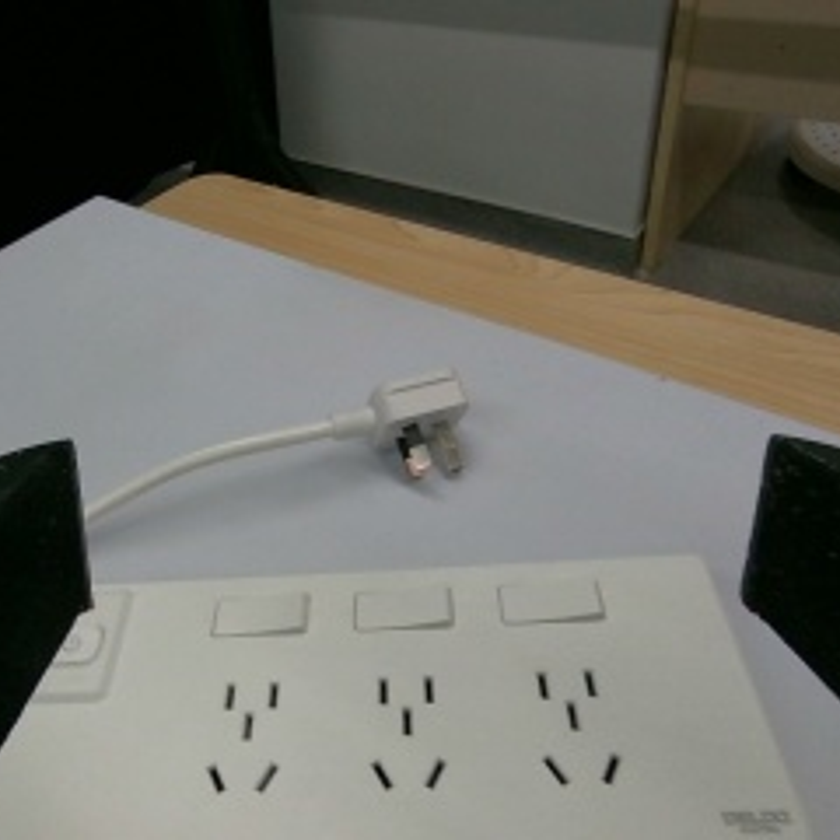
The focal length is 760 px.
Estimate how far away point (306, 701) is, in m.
0.21
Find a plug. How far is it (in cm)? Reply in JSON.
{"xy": [418, 404], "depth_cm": 28.7}
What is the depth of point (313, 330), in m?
0.39
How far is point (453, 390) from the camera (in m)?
0.29
